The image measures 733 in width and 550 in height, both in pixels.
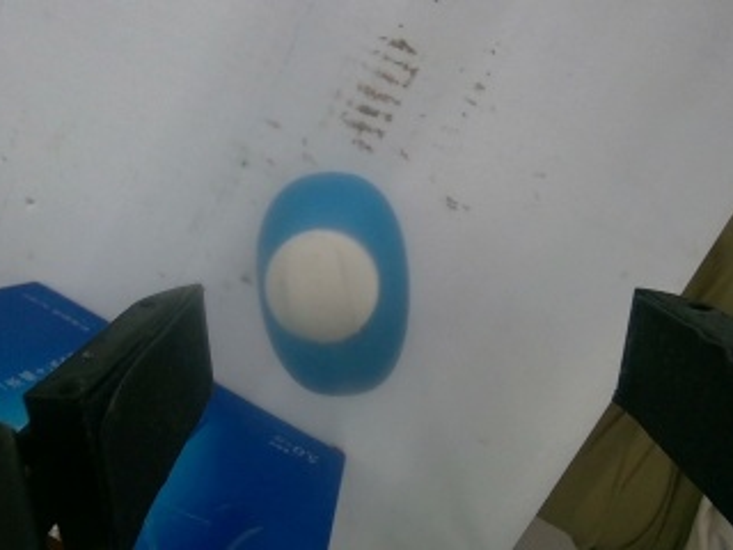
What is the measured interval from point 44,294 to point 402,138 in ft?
0.847

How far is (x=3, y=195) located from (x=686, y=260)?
0.458 metres

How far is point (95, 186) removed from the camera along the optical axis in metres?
0.331

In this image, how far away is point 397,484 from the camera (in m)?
0.351

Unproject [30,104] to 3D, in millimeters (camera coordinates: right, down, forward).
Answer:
(-222, -113, 325)

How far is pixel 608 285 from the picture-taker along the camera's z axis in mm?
329

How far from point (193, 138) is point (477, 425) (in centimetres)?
27.1

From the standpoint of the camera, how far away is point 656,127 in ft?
1.032

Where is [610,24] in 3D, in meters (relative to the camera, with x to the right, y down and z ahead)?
(0.151, -0.156, 0.307)

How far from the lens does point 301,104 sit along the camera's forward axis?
319 millimetres

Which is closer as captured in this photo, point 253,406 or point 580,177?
point 580,177

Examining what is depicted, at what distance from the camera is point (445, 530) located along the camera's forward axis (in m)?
0.354

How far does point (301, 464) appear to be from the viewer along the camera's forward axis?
12.09 inches

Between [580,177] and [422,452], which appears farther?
[422,452]

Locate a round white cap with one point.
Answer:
(321, 285)

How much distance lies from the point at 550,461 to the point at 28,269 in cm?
38.6

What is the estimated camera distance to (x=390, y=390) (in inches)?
13.45
